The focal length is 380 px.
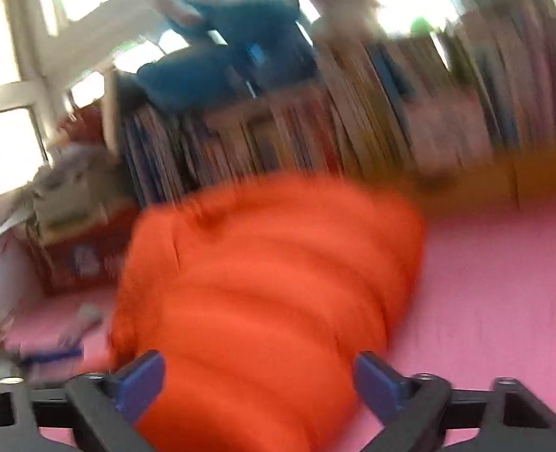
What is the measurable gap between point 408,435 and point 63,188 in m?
0.678

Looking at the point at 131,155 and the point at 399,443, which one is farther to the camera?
the point at 131,155

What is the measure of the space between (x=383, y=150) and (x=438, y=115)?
95mm

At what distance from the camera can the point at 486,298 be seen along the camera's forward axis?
0.881 ft

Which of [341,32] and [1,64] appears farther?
[1,64]

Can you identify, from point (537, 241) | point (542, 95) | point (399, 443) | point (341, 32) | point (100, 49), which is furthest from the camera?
point (100, 49)

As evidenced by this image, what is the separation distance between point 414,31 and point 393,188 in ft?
0.813

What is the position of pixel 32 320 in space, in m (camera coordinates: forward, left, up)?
(0.575, 0.456, -0.163)

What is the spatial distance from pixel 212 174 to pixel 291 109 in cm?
16.9

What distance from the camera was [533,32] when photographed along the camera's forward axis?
39.5 cm

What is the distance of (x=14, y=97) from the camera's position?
77.2 cm

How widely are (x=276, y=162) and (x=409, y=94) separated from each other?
0.235 metres

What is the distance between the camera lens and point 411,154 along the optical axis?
499mm

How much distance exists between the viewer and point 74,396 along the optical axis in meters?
0.071

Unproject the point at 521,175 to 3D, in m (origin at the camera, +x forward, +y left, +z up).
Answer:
(0.451, -0.343, 0.081)

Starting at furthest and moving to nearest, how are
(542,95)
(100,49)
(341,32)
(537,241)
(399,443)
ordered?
(100,49) → (341,32) → (542,95) → (537,241) → (399,443)

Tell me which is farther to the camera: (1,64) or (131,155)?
(1,64)

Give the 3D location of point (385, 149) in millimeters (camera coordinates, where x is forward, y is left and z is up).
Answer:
(512, -151, 110)

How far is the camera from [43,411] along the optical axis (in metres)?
0.068

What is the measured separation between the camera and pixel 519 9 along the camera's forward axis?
0.389m

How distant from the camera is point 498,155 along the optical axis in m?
0.456

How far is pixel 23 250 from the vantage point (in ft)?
2.396

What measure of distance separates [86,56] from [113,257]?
50.0 cm
